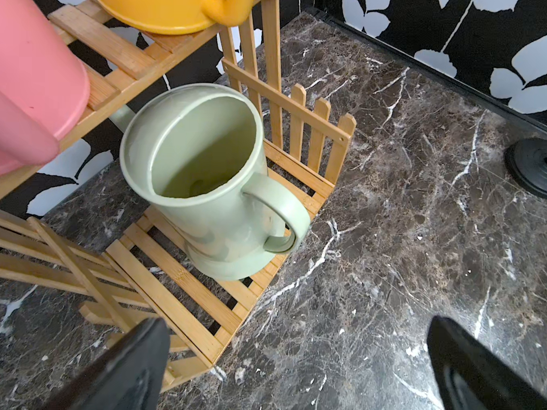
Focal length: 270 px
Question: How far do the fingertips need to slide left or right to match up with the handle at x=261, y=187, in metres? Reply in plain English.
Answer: Centering the tool tip on the handle at x=261, y=187 calls for a sideways translation of 0.027 m to the left.

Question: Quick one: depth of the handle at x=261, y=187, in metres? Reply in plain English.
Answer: The z-distance from the camera to the handle at x=261, y=187 is 0.208 m.

